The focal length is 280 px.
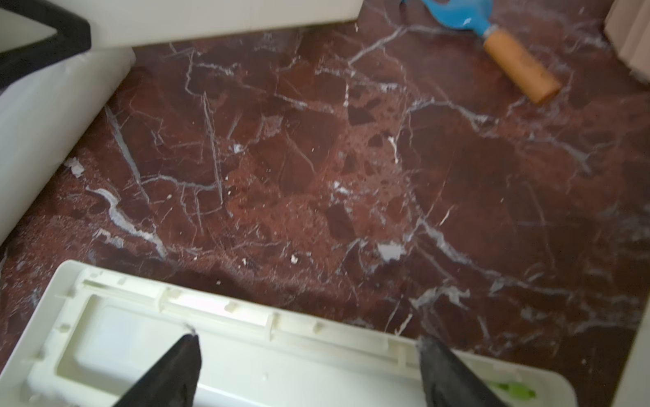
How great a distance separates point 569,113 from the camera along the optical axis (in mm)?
264

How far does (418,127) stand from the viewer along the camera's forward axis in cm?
27.0

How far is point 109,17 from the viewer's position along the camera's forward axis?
140mm

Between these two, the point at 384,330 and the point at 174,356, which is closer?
the point at 174,356

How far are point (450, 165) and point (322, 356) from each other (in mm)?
181

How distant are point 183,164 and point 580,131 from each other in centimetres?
37.1

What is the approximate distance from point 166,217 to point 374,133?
0.21 m

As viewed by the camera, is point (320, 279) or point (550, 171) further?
point (550, 171)

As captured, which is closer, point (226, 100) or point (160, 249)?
point (160, 249)

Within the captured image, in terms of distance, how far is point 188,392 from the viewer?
0.09 metres

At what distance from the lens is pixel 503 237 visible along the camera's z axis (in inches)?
8.91

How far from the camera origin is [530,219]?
0.757 ft

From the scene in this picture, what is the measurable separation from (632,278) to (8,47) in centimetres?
39.6

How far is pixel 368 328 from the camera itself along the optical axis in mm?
207

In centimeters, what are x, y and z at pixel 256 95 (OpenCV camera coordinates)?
(-7.8, -11.4, 30.0)

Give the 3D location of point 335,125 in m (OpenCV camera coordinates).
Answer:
(0.010, -0.073, 0.277)

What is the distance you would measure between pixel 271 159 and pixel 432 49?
211 millimetres

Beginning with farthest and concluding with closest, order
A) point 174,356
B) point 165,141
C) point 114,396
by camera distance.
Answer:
point 165,141
point 114,396
point 174,356

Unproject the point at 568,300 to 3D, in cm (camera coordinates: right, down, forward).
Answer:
(16.8, 6.2, 20.8)

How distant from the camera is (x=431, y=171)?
25.2 centimetres

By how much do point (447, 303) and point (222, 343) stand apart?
0.17 meters

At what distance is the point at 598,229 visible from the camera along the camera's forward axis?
225 mm

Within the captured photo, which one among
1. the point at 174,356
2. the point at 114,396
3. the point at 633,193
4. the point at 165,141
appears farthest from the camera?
the point at 165,141
